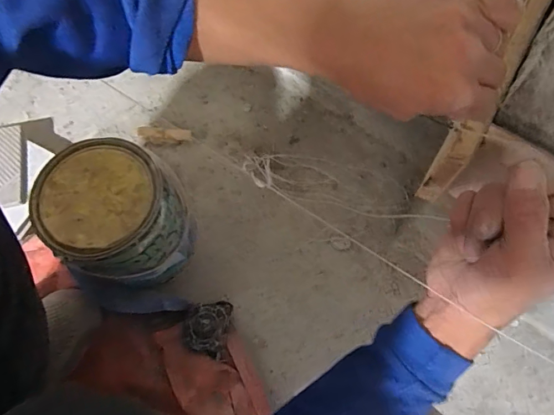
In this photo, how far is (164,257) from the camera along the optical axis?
0.605 meters

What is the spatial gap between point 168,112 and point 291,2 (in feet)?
2.007

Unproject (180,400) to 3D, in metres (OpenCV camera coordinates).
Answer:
(-0.139, 0.280, 0.593)

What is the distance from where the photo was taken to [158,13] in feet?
0.709

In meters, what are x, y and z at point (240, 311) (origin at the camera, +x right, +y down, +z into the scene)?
(-0.057, 0.169, 0.662)

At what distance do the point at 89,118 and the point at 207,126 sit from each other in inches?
9.01

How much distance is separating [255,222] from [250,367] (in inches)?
9.33

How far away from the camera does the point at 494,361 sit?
59.4cm

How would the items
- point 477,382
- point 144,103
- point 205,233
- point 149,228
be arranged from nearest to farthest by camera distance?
point 149,228
point 477,382
point 205,233
point 144,103

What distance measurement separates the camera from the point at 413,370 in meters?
0.268

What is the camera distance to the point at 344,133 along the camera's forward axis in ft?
2.540

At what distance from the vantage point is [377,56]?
0.247 meters

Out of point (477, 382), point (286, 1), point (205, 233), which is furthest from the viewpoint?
point (205, 233)

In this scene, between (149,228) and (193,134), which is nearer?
(149,228)

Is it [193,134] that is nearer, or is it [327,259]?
[327,259]

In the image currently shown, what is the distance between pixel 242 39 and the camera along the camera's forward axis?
0.773 ft

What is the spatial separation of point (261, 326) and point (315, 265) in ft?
0.438

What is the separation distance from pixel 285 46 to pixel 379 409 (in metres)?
0.240

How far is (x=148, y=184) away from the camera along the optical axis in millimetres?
548

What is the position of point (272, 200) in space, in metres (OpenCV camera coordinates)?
(-0.007, -0.011, 0.724)

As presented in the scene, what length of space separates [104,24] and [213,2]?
55 mm

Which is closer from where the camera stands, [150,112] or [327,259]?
[327,259]

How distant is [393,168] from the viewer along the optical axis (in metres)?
0.755
